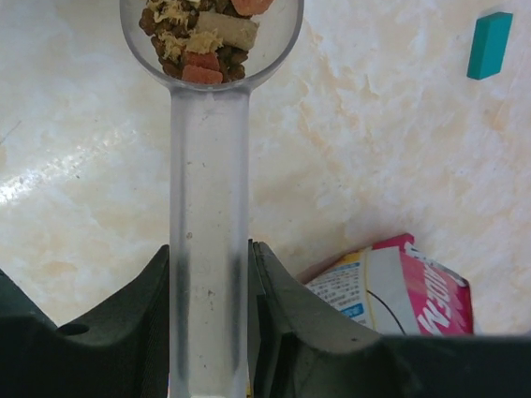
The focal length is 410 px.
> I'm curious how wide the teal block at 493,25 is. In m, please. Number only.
0.028
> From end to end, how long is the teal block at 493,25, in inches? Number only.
2.1
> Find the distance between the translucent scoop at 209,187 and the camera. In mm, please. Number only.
122
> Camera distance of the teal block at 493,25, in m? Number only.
0.325
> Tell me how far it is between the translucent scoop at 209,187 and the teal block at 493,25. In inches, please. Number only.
13.1
